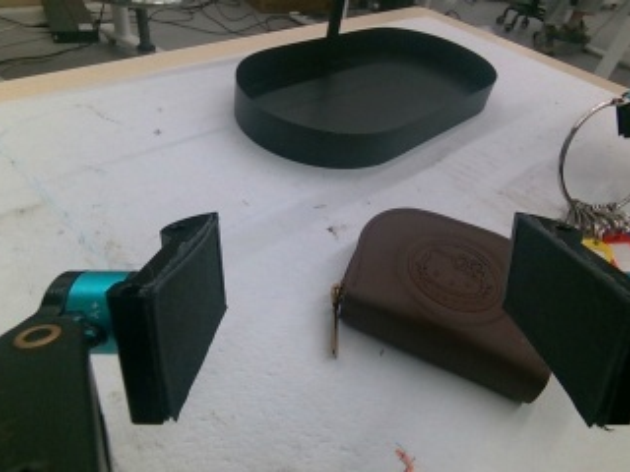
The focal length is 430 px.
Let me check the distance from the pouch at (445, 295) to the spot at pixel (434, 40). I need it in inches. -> 15.2
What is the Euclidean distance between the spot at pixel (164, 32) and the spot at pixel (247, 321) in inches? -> 87.5
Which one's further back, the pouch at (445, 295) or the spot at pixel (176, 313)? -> pouch at (445, 295)
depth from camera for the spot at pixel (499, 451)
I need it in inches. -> 7.2
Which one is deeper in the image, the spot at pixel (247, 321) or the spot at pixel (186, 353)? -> spot at pixel (247, 321)
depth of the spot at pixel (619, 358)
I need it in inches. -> 2.7
